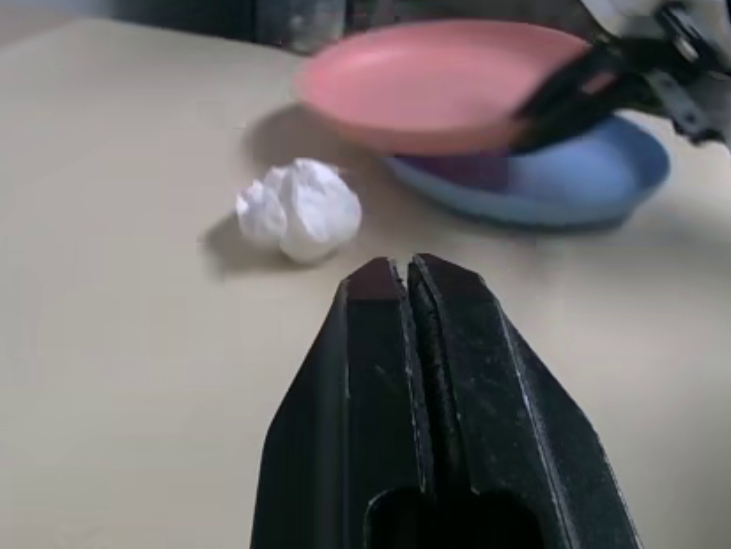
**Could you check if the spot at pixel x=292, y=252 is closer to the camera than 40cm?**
yes

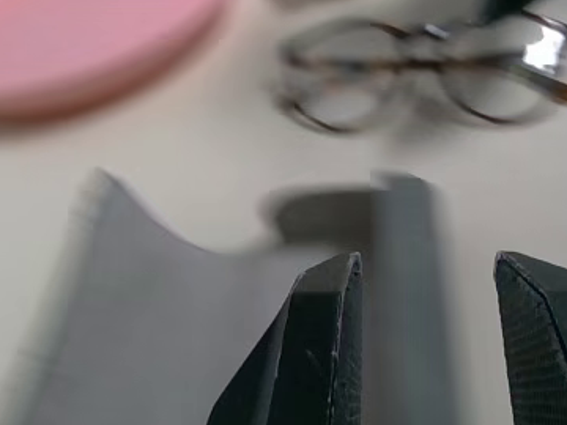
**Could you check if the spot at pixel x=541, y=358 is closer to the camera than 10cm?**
yes

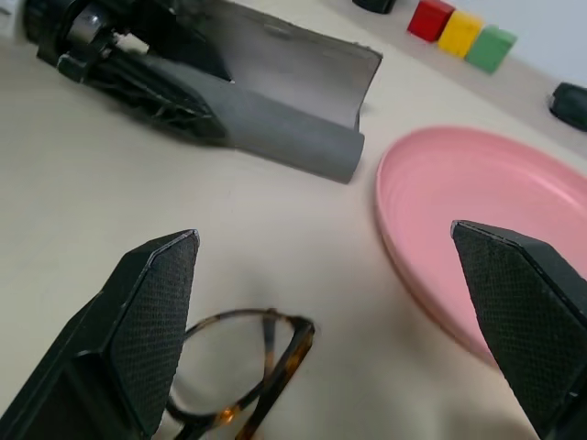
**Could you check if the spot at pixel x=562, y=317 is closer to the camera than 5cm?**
no

